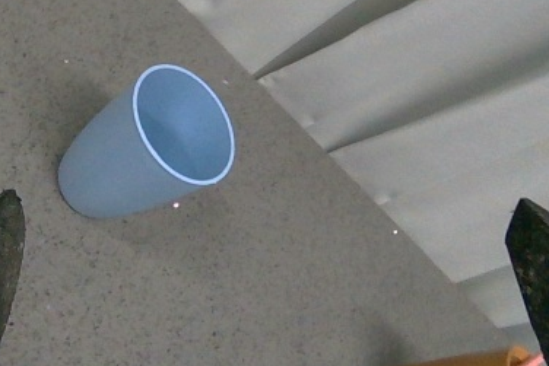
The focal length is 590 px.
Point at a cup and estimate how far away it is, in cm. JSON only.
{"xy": [162, 166], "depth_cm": 31.2}
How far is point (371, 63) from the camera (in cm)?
56.6
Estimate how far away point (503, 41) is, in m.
0.529
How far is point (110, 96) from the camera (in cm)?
45.9
